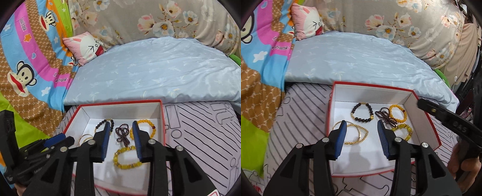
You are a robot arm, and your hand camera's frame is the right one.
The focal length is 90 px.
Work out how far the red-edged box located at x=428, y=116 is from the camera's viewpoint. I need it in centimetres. About 19.1 centimetres from the camera.
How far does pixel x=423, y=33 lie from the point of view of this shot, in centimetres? Its depth is about 71.2 centimetres.
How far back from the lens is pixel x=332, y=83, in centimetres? Depth: 25.7 centimetres.
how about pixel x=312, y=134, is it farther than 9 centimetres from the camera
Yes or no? yes
